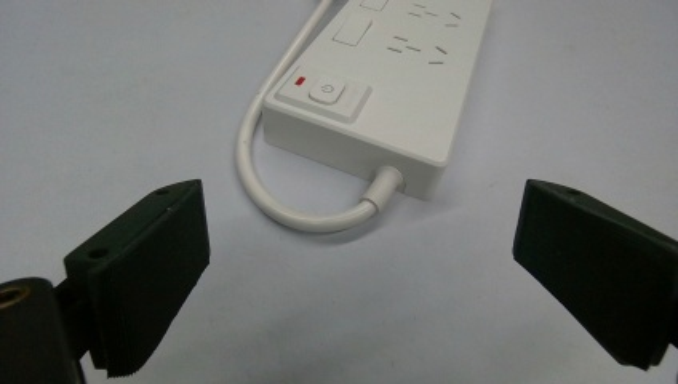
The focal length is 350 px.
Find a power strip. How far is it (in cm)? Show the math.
Position in the image: (363, 103)
Opposite edges: (299, 56), (463, 101)
Size in pixels = sqrt((463 - 299)^2 + (101 - 56)^2) = 170 px
Actual size ≈ 8.4 cm
Depth = focal length * actual size / size in pixels = 350 * 8.4 / 170 = 17.3 cm
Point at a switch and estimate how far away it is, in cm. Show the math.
Position in the image: (328, 88)
Opposite edges: (315, 84), (340, 96)
Size in pixels = sqrt((340 - 315)^2 + (96 - 84)^2) = 28 px
Actual size ≈ 1.3 cm
Depth = focal length * actual size / size in pixels = 350 * 1.3 / 28 = 16.2 cm
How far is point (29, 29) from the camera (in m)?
0.210
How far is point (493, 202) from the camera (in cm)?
16.3
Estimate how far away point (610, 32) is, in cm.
27.1
